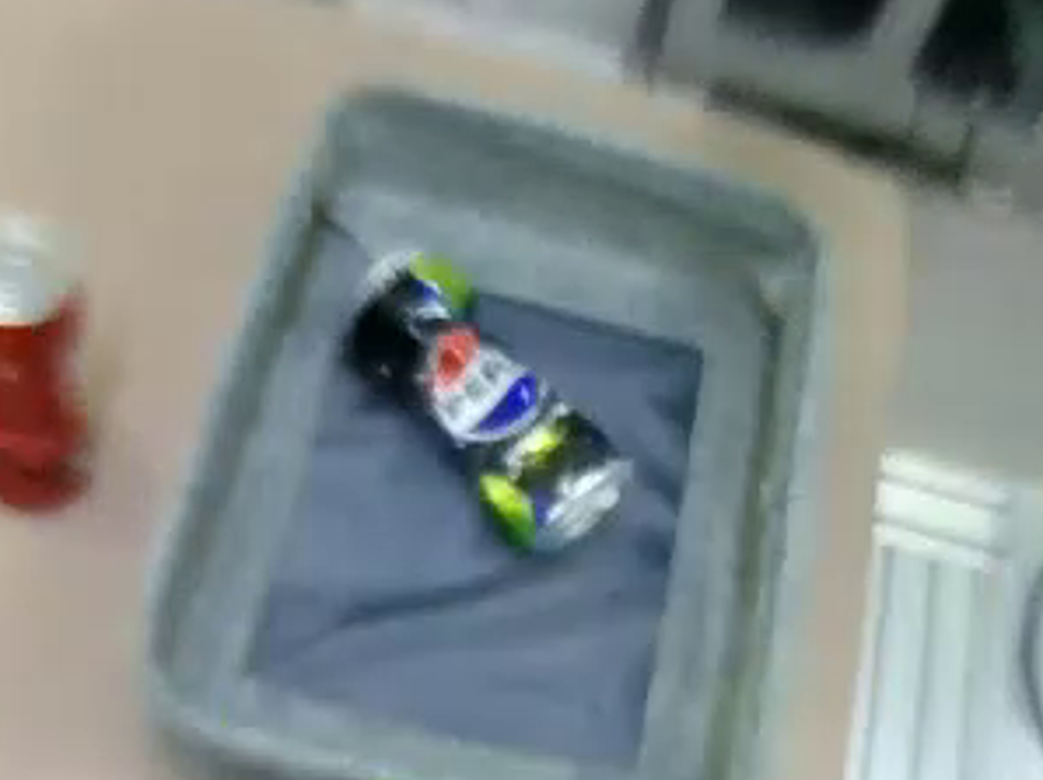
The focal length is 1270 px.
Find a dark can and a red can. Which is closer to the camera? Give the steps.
Dark can: at (547, 470), depth ≈ 49.4 cm
Red can: at (12, 295), depth ≈ 41.1 cm
Compare the depths: 41.1 < 49.4
Closer to the camera: red can
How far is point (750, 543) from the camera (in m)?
0.52
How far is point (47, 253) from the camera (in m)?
0.43
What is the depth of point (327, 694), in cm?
48.8
